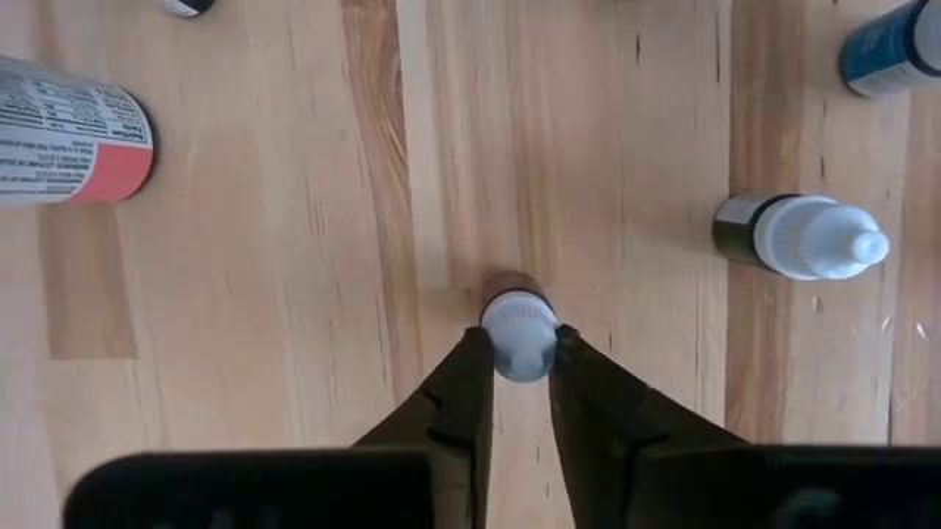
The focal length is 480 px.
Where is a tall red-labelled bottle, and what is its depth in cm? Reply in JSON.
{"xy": [75, 132], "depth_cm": 11.3}
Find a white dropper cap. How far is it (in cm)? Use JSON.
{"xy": [802, 235], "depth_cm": 9.3}
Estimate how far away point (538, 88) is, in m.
0.128
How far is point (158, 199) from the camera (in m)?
0.143
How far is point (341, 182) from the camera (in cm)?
13.7
